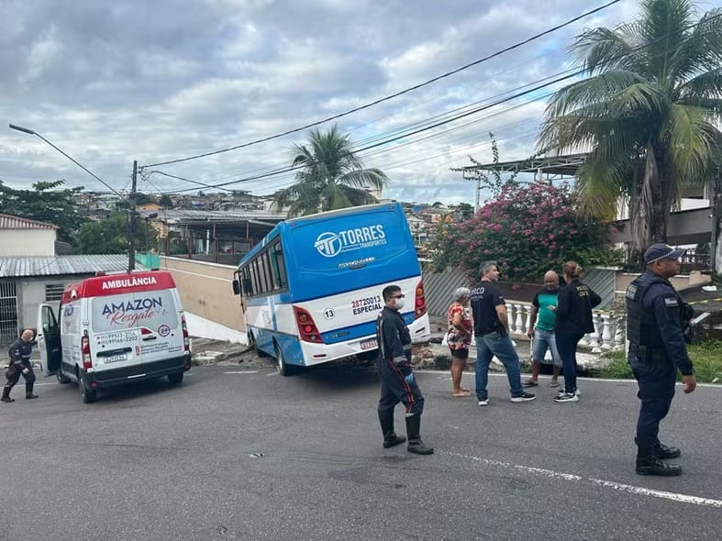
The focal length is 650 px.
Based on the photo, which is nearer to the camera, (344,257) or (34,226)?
(344,257)

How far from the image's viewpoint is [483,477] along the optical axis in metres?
5.11

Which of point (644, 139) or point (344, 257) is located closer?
point (344, 257)

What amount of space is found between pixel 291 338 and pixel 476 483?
5391mm

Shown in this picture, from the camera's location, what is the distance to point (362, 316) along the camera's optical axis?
9.53 m

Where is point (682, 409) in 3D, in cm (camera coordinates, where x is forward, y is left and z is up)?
(667, -331, -143)

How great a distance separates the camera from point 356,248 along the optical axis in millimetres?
9609

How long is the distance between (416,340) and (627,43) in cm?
769

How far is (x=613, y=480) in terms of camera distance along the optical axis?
4809 millimetres

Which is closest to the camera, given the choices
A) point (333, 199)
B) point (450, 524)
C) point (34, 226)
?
point (450, 524)

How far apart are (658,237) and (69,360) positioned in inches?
476

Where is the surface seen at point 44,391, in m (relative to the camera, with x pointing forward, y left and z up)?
(14.55, 7.11, -2.71)

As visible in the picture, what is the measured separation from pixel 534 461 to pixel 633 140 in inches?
371

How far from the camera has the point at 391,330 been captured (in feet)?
19.8

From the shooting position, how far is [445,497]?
473 centimetres

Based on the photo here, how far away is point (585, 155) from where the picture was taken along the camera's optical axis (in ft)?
45.7

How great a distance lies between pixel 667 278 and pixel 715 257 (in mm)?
11514

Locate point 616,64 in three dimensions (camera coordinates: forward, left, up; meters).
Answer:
(12.88, -5.09, 4.09)

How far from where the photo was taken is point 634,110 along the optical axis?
1241 centimetres

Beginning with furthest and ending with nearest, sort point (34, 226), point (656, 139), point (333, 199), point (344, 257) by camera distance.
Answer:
point (34, 226), point (333, 199), point (656, 139), point (344, 257)

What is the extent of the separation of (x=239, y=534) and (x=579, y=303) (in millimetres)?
4551

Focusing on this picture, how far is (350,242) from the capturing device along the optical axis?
31.4 ft
